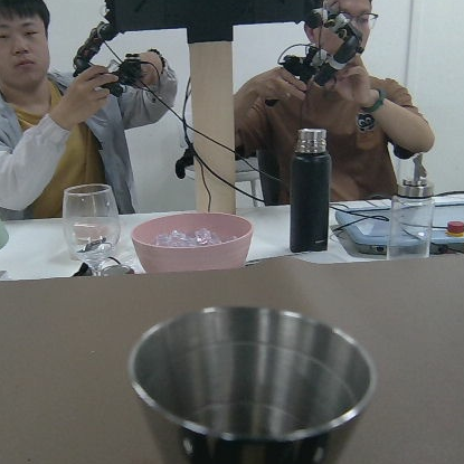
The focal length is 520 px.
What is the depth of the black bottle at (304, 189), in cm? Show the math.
Physical size ≈ 6.9 cm
Edges: (290, 189), (329, 191)
Size in pixels = √((329 − 290)² + (191 − 189)²) = 39 px
Depth = focal length × physical size / size in pixels = 520 × 6.9 / 39 = 92.0 cm
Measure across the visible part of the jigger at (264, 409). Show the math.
Physical size ≈ 8.3 cm
Edges: (143, 409), (363, 409)
Size in pixels = 363 − 143 = 220 px
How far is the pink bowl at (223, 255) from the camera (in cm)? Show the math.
Physical size ≈ 17.7 cm
Edges: (133, 244), (251, 238)
Size in pixels = √((251 − 133)² + (244 − 238)²) = 118 px
Depth = focal length × physical size / size in pixels = 520 × 17.7 / 118 = 78.0 cm
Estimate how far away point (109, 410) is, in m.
0.38
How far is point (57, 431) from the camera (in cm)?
36.2
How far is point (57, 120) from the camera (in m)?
1.12
